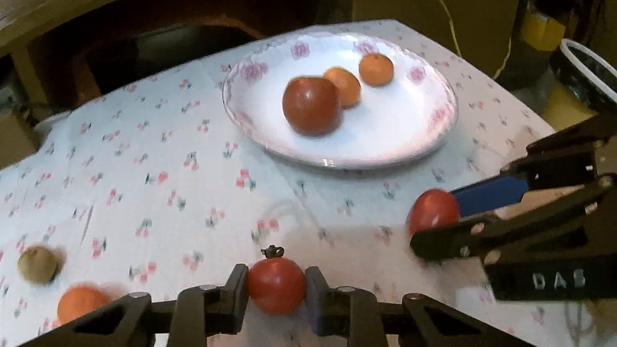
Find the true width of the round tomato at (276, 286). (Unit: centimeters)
3
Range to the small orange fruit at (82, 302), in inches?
5
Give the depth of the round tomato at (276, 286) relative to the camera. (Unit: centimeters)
14
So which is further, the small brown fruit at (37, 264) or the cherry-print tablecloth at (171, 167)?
cherry-print tablecloth
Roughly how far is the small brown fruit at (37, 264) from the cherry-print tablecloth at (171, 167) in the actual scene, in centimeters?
12
